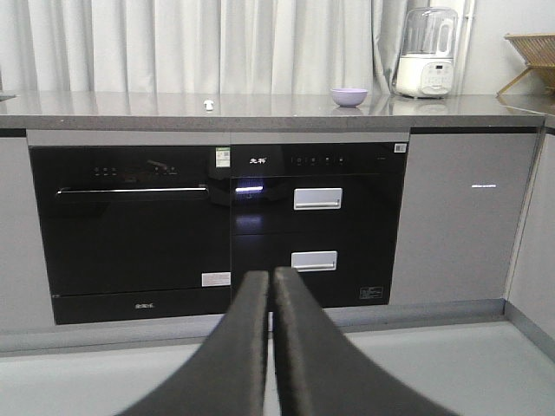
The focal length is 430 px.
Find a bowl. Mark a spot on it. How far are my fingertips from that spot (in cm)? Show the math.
Where the fingertips would meet: pixel (268, 298), depth ~ 12.0 cm
Bowl: pixel (345, 97), depth ~ 148.6 cm
Ahead = object depth - fingertip depth = 148.6 - 12.0 = 136.6 cm
Right of the fingertips ~ 26.9 cm
Down from the fingertips ~ -35.2 cm
Straight-line distance = sqrt(ahead**2 + right**2 + down**2) = sqrt(136.6**2 + 26.9**2 + (-35.2)**2) = 143.6 cm
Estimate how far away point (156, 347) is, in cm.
152.5
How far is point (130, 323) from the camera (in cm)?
149.7
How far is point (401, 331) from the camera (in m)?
1.639
